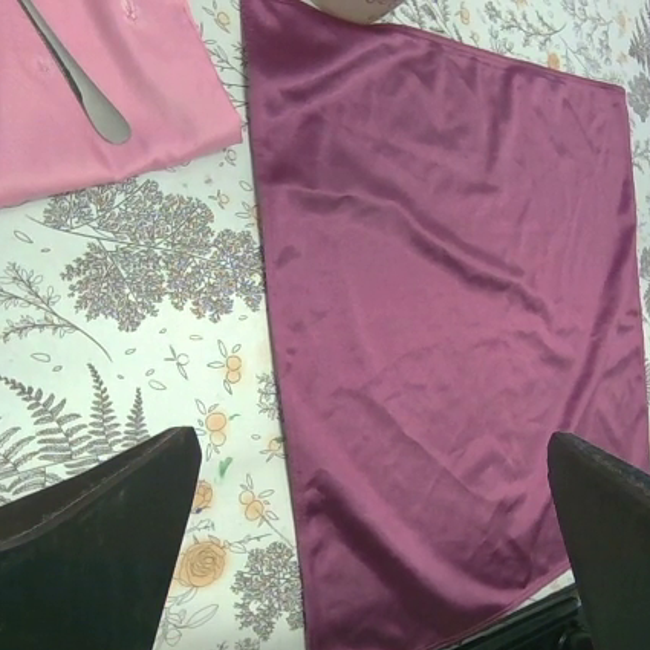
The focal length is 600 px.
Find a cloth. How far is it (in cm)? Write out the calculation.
Position in the image: (444, 184)
Edge pixels: (429, 35), (489, 621)
Span in the image = sqrt((489 - 429)^2 + (621 - 35)^2) = 589 px
Actual span: about 48.4 cm
Depth = focal length * actual span / span in the image = 600 * 48.4 / 589 = 49.3 cm
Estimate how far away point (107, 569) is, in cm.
10.2
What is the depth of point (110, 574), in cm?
10.3
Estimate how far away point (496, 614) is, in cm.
51.5
